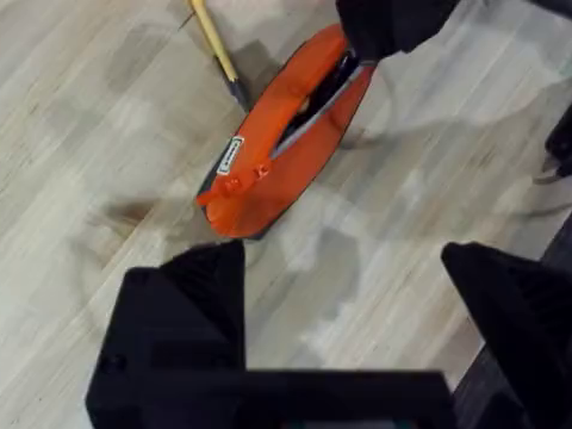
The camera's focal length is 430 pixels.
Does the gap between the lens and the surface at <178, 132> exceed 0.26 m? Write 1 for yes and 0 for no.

1

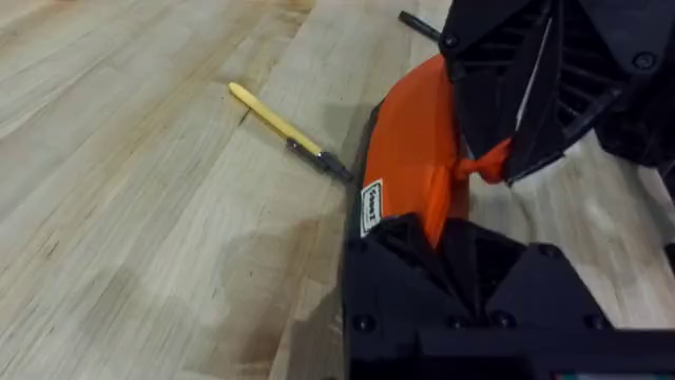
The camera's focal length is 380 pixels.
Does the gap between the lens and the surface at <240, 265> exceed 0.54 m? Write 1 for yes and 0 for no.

0

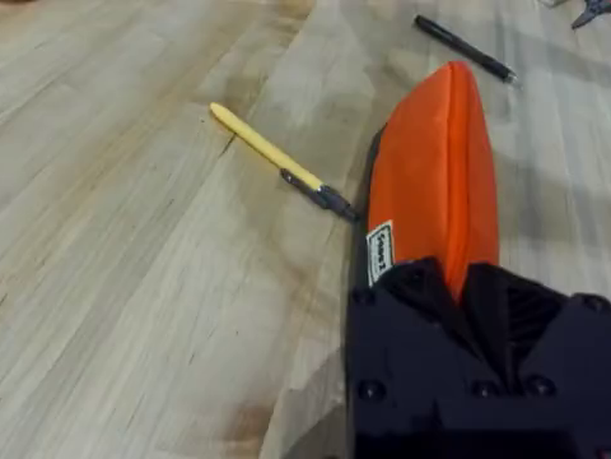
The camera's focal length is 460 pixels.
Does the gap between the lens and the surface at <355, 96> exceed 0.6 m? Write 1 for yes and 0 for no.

0

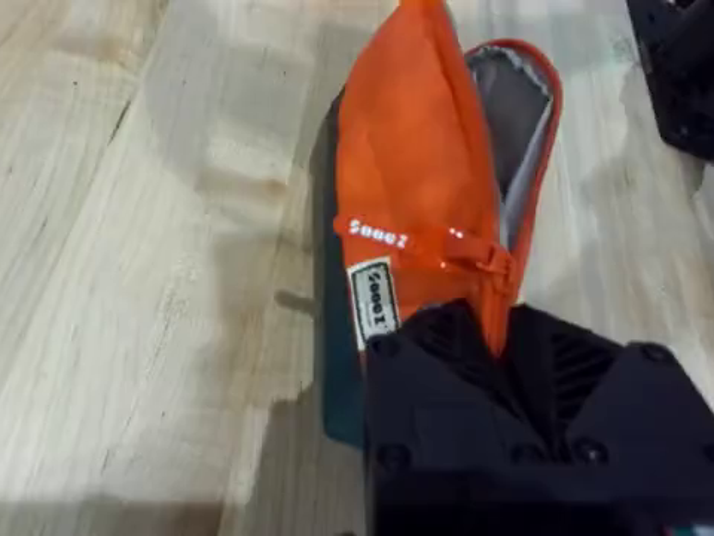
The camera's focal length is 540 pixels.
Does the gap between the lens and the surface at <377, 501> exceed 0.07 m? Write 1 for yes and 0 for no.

1

